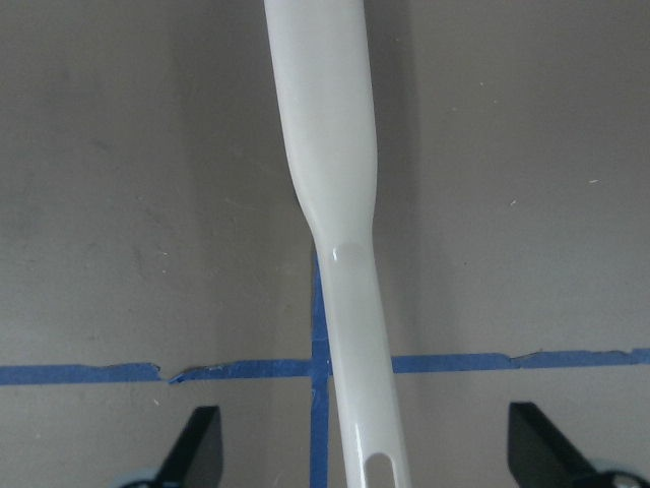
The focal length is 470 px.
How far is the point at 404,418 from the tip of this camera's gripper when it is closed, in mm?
115

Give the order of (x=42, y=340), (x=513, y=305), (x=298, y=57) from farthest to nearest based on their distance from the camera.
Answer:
(x=513, y=305) > (x=42, y=340) > (x=298, y=57)

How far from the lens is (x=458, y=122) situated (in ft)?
0.813

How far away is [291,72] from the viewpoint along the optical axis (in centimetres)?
18.4

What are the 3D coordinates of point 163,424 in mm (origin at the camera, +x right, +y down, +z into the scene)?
(-88, 97, 247)

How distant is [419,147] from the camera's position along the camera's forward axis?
24.7 centimetres

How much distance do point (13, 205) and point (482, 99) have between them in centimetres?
24.2

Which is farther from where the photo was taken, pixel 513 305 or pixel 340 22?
pixel 513 305

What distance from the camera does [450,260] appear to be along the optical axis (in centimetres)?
25.6

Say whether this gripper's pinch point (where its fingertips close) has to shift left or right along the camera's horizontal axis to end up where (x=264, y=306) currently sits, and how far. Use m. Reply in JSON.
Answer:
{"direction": "left", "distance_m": 0.046}

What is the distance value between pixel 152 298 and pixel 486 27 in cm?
22.2

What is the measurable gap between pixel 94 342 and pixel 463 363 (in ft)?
0.646

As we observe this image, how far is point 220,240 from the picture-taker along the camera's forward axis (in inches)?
9.45

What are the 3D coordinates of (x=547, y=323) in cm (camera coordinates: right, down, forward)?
(12.4, 4.7, 26.8)

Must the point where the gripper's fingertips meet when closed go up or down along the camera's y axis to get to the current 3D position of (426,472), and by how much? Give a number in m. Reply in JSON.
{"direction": "down", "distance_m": 0.073}

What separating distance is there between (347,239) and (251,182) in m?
0.074

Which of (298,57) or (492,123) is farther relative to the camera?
(492,123)

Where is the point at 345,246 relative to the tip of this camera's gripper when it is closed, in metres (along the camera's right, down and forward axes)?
(-0.005, -0.058, 0.029)

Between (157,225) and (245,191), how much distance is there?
0.047m

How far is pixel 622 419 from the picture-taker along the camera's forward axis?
0.281m

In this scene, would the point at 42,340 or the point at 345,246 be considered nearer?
the point at 345,246

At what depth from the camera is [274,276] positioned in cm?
24.5

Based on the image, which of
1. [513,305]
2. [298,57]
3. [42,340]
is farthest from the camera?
[513,305]

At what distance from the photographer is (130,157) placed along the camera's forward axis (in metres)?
0.230

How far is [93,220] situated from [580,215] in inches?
10.16

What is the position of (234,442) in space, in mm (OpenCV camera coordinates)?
(-52, 109, 253)

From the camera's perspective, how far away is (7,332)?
0.761ft
